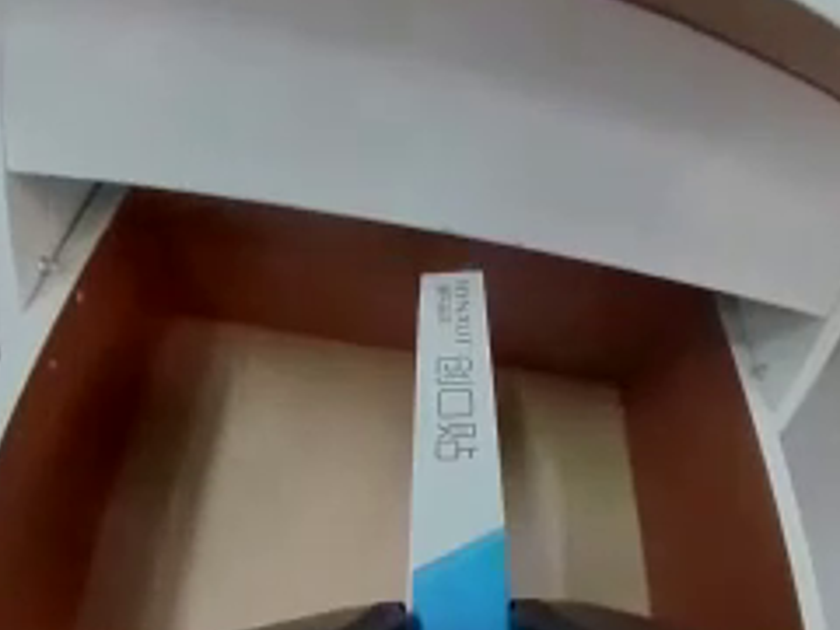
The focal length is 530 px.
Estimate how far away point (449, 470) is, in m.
0.123
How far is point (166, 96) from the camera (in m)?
0.121
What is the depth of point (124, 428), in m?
0.217
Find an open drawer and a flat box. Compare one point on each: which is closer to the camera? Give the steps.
Open drawer: at (19, 505), depth ≈ 14.0 cm
Flat box: at (460, 505), depth ≈ 11.9 cm
Compare the depths: 11.9 < 14.0
Answer: flat box
